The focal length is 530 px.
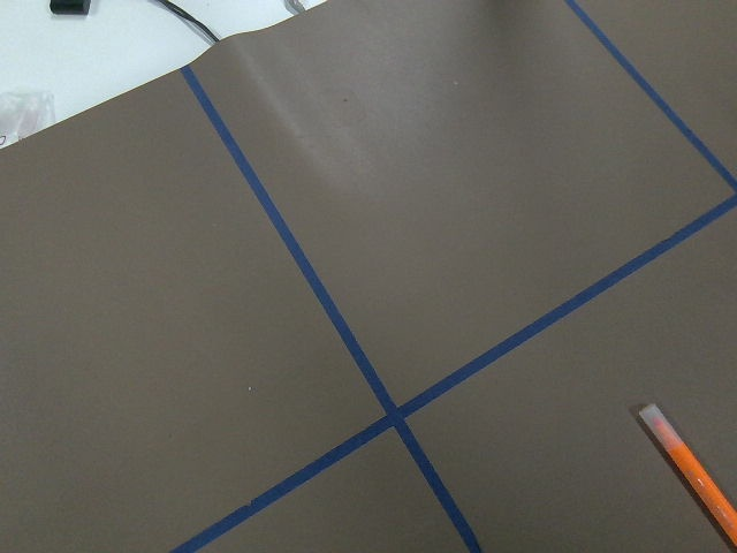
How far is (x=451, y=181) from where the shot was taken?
1.680ft

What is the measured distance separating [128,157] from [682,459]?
0.556 m

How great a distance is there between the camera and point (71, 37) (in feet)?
2.192

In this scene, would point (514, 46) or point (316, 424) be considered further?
point (514, 46)

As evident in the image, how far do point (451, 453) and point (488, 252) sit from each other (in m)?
0.180

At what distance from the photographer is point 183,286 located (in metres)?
0.473

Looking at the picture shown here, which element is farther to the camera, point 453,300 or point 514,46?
point 514,46

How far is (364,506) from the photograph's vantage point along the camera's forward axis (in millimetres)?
425

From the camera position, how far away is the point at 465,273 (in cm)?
48.5

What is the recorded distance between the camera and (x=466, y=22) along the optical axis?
568mm

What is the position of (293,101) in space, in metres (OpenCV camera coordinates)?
(-0.075, -0.176, 0.532)

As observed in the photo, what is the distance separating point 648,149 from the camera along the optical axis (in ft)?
1.739

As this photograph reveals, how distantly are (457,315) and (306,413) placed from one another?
0.155 metres

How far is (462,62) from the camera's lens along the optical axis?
0.552 m

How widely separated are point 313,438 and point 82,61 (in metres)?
0.550

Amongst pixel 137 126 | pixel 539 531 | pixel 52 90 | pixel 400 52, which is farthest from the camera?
pixel 52 90

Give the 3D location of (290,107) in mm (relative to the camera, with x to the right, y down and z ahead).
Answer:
(-77, -170, 530)

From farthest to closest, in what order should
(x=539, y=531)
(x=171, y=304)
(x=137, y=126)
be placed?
(x=137, y=126), (x=171, y=304), (x=539, y=531)

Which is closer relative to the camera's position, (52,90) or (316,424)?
(316,424)

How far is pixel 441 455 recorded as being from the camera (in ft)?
1.436

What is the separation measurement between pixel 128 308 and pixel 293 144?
213 mm

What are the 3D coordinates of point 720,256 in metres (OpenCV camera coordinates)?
(0.329, -0.021, 0.499)

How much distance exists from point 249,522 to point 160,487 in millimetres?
76
